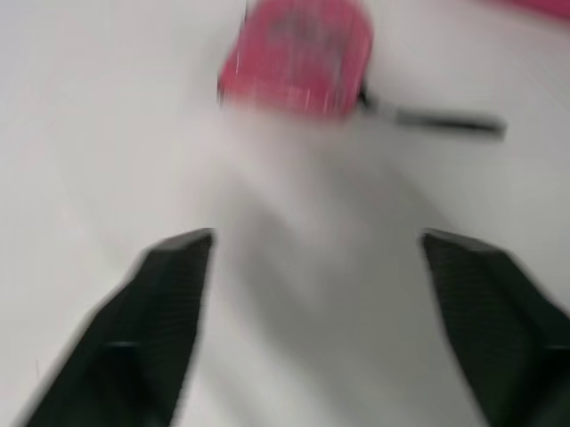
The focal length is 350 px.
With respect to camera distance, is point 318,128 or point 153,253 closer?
point 153,253

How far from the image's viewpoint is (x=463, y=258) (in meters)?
0.079

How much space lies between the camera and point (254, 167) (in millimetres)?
152

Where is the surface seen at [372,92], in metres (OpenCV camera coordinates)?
(0.039, -0.053, 0.153)

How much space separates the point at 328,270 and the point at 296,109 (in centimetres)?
7.0

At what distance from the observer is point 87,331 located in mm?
63

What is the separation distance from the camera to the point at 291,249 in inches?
5.54

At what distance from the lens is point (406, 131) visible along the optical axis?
0.148m

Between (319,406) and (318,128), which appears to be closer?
(319,406)

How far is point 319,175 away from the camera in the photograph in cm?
14.9

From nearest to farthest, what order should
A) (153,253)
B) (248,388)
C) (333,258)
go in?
(153,253) → (248,388) → (333,258)

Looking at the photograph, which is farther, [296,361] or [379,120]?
[379,120]

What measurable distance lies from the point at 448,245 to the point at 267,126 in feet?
0.313

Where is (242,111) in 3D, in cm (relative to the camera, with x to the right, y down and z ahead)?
(-1.9, -4.5, 15.7)

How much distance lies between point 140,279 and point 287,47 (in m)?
0.113

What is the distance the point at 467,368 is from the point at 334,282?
0.063 m

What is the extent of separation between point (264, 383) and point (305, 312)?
0.092 feet

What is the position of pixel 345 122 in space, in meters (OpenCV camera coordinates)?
(0.026, -0.039, 0.151)

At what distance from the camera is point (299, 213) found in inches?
5.72

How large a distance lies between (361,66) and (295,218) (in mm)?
68

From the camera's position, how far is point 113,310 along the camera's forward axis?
6.5 centimetres

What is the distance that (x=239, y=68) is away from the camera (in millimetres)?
147

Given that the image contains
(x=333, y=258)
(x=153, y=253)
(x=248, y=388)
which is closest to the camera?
(x=153, y=253)
